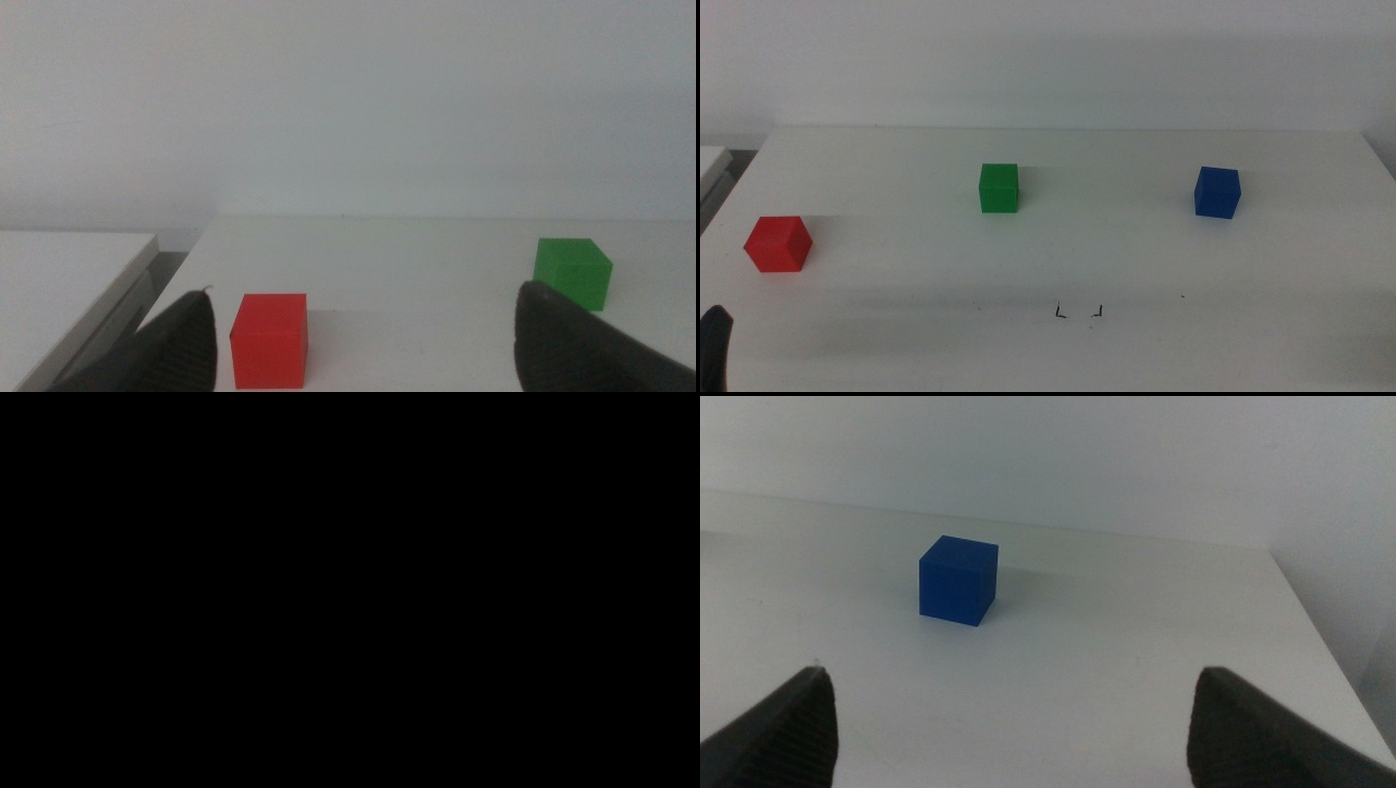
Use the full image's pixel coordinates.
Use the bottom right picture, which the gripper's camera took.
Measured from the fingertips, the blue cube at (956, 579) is 329 mm away.
